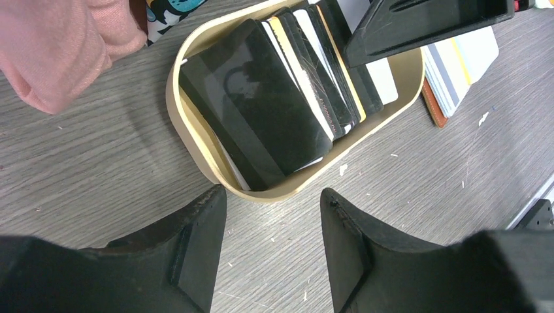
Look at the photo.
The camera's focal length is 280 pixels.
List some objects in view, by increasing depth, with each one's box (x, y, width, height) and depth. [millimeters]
- pink cloth: [0, 0, 146, 114], 64 mm
- black plastic part: [344, 0, 171, 67], 159 mm
- black card: [180, 19, 152, 172], 160 mm
- white card: [268, 17, 66, 124], 173 mm
- white card: [216, 136, 35, 55], 175 mm
- white card: [293, 10, 51, 92], 175 mm
- beige oval bin: [166, 0, 258, 203], 227 mm
- brown card: [422, 78, 26, 50], 285 mm

